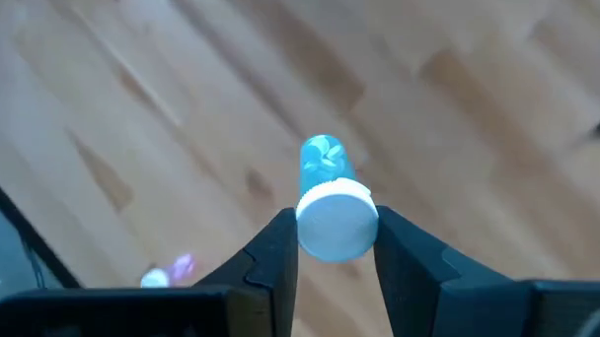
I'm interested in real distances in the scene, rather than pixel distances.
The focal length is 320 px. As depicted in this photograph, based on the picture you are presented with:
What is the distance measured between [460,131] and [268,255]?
28.9 cm

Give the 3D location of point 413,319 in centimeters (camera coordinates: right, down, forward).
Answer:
(2.5, 3.4, 7.1)

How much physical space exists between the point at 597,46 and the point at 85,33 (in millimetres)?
521

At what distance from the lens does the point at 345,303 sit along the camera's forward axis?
1.101 feet

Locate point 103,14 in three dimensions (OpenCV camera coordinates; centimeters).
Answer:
(-22.1, -17.3, 35.8)

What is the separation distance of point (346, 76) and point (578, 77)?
21.1cm

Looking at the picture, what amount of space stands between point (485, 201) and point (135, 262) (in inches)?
15.14

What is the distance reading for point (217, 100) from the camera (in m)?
0.34

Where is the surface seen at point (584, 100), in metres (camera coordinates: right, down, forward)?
(0.261, -0.063, 0.284)

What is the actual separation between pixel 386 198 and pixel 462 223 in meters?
0.08

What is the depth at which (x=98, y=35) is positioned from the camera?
1.185 feet

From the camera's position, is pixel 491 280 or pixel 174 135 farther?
pixel 174 135

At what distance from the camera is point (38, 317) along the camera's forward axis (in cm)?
3.4

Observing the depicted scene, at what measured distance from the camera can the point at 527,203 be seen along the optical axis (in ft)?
0.98

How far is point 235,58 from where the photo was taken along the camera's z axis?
0.34 m

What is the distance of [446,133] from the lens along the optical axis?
0.31m

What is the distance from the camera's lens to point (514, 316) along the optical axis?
4.2cm

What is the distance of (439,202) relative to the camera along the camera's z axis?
0.31 meters

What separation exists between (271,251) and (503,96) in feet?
1.02

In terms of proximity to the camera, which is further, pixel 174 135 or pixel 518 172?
pixel 174 135

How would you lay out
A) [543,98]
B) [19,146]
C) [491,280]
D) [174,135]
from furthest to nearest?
[19,146] → [174,135] → [543,98] → [491,280]

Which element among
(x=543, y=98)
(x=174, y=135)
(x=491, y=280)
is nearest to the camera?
(x=491, y=280)

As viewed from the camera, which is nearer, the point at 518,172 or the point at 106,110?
the point at 518,172
